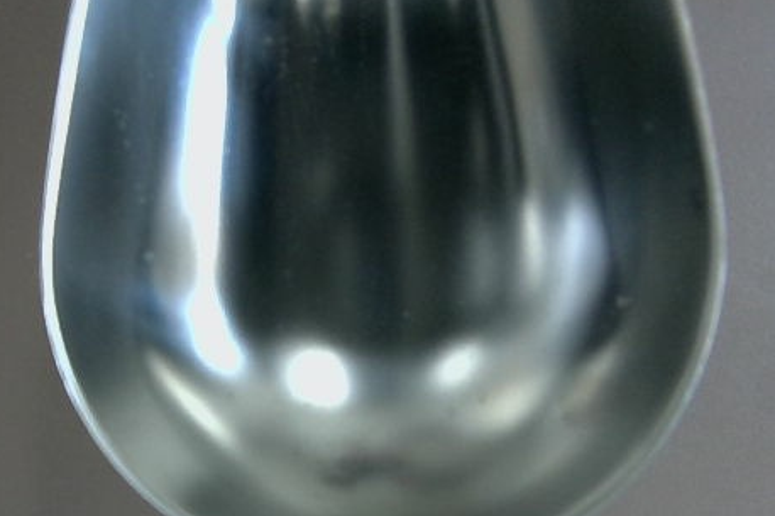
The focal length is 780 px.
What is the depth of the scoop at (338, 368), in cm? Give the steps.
True size ≈ 11.1 cm
Opposite edges: (60, 368), (699, 368)
Apparent size = 699 - 60 = 639 px
Distance = focal length · true size / apparent size = 780 · 11.1 / 639 = 13.5 cm
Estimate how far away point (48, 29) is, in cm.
24.6
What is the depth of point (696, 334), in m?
0.15
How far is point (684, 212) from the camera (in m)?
0.14
